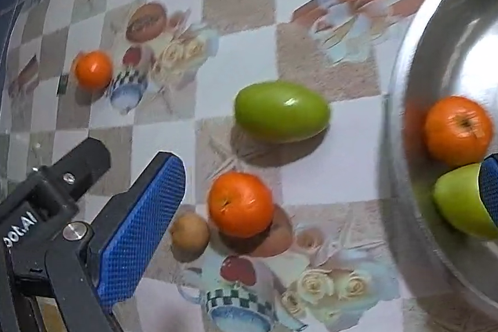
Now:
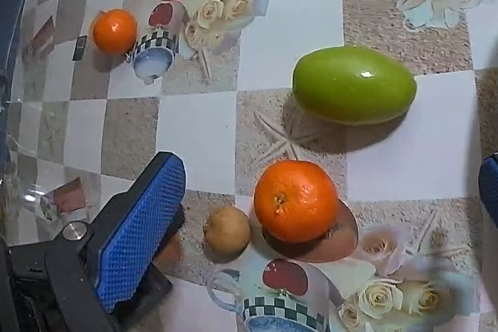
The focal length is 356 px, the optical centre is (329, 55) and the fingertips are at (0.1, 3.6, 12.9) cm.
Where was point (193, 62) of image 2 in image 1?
[159, 95]
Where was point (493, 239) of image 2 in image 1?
[406, 235]
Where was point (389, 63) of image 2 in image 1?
[309, 92]
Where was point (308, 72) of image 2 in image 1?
[244, 101]
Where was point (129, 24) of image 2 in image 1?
[106, 63]
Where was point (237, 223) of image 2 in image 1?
[196, 225]
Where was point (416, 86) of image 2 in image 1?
[332, 110]
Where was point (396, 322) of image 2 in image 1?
[330, 307]
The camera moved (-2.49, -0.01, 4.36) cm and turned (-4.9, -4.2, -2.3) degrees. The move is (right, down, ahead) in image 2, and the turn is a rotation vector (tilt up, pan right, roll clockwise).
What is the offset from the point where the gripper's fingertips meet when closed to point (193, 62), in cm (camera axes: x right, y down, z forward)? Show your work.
Match in image 1: (159, 95)
Lens distortion: too large to triangulate
Depth by eye ≈ 22.2 cm
Right of the camera ≈ -8.9 cm
Down from the camera ≈ 0.5 cm
Offset = (right, down, depth) − fingertips = (-8.9, 0.5, 22.2) − (0.1, 3.6, 12.9) = (-9.0, -3.1, 9.3) cm
Would closing now pinch that exact spot? no
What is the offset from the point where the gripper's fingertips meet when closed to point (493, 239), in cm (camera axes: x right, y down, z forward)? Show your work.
Match in image 1: (406, 235)
Lens distortion: too large to triangulate
Depth by eye ≈ 13.5 cm
Right of the camera ≈ 7.5 cm
Down from the camera ≈ 8.5 cm
Offset = (right, down, depth) − fingertips = (7.5, 8.5, 13.5) − (0.1, 3.6, 12.9) = (7.4, 4.9, 0.6) cm
Would closing now pinch that exact spot? no
